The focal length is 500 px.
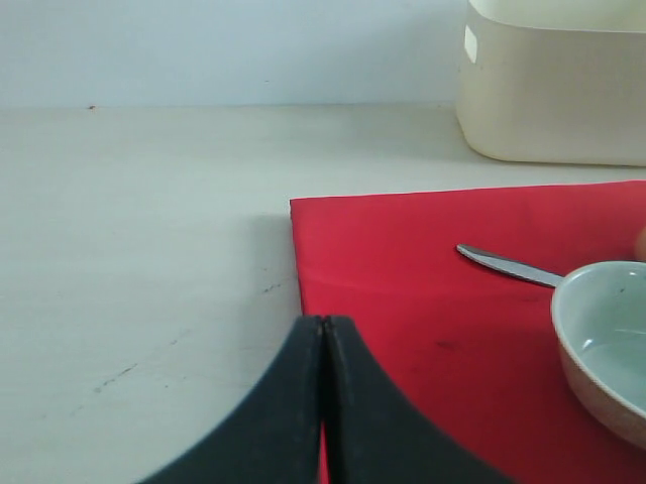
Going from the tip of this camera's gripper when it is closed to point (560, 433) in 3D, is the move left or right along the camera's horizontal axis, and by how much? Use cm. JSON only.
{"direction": "right", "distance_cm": 12.6}

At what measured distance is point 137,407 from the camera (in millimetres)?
291

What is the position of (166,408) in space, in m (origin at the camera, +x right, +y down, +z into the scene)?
(-0.090, 0.110, 0.290)

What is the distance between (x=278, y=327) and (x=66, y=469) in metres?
0.142

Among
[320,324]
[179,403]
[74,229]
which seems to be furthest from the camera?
[74,229]

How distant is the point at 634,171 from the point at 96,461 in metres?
0.524

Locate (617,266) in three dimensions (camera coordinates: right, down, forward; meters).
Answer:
(0.175, 0.028, 0.297)

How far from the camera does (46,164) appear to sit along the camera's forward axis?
52.0 cm

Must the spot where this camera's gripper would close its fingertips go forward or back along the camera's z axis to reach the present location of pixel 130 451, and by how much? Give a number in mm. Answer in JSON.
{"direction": "forward", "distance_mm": 150}

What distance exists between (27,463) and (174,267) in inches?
6.31

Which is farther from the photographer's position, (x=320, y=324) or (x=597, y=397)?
(x=597, y=397)

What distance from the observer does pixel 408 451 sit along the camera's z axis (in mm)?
65

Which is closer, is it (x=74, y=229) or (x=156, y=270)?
(x=156, y=270)

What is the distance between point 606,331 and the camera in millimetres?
310

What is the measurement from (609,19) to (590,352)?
459 mm

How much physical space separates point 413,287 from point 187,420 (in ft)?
0.561

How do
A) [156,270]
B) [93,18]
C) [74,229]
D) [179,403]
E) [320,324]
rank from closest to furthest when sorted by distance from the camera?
[320,324] < [179,403] < [156,270] < [74,229] < [93,18]

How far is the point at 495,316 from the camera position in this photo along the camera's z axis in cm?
33.4

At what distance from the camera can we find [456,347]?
0.313m

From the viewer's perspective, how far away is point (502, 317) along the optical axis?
0.333 m

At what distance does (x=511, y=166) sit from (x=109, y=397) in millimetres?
418

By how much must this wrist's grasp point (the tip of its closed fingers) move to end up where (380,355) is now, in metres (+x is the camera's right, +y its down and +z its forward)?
(0.035, 0.052, 0.189)

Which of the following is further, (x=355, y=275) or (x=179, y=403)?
(x=355, y=275)

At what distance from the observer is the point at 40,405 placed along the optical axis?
0.959 feet

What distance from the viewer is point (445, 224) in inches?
16.07

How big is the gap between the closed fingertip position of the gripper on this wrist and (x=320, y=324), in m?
0.014

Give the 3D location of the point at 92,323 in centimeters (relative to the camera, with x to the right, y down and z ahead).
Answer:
(-15.7, 7.1, 34.4)
